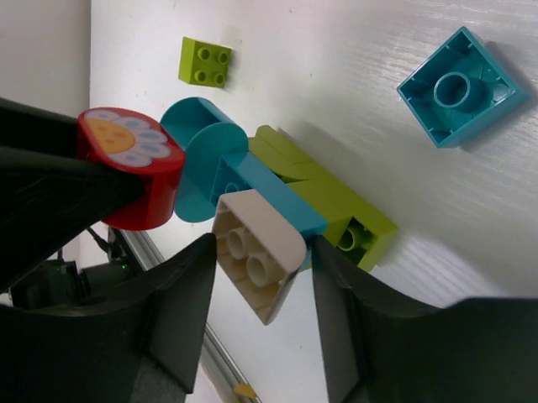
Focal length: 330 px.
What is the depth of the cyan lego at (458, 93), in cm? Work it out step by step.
Actual size: about 3.5 cm
Edge pixels: (427, 60), (488, 126)
Size in pixels = sqrt((488 - 427)^2 + (126 - 60)^2) = 90 px
Depth = focal length * actual size / size in pixels = 330 * 3.5 / 90 = 12.8 cm
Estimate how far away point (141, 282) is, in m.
0.090
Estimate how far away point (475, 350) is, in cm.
3.2
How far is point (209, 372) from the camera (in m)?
0.333
